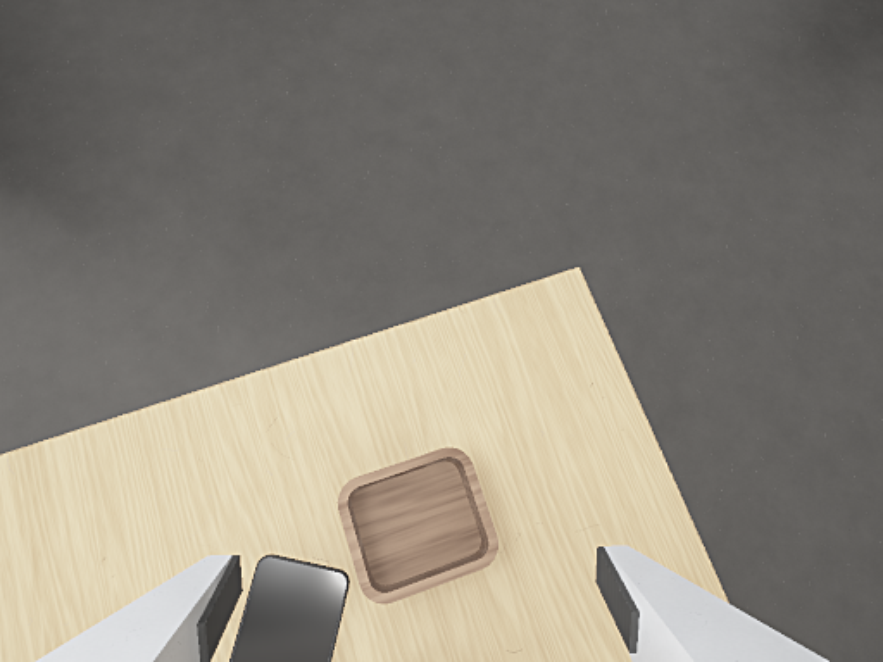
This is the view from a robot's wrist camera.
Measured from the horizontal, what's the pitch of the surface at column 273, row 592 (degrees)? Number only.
0
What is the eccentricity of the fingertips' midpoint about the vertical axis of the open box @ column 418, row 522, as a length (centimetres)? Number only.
1
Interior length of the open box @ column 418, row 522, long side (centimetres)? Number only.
9
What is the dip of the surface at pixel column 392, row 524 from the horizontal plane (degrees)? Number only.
0
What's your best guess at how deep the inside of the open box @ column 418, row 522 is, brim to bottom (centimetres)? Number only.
4
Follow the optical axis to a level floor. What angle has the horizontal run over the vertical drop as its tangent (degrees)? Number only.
17
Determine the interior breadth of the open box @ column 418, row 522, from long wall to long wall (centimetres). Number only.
7
